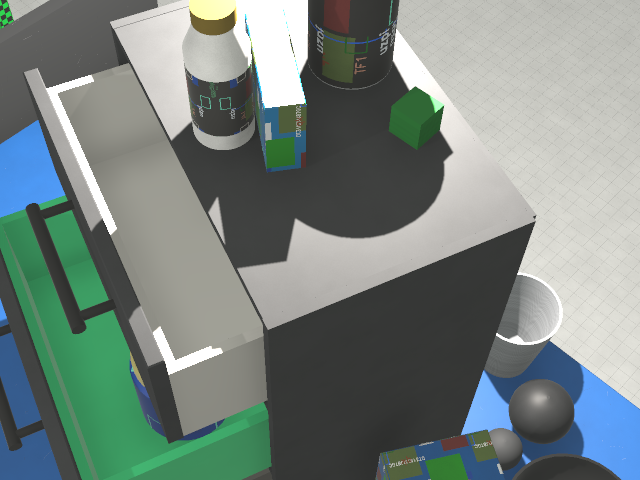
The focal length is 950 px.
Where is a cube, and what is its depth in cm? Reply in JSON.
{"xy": [416, 117], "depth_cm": 67.3}
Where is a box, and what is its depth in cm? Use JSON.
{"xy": [277, 91], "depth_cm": 63.1}
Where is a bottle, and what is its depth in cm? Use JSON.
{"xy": [219, 75], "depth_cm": 62.6}
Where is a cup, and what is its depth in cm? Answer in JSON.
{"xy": [524, 324], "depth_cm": 105.1}
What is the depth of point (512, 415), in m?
0.976
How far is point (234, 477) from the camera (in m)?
0.813
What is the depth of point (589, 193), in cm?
230.8
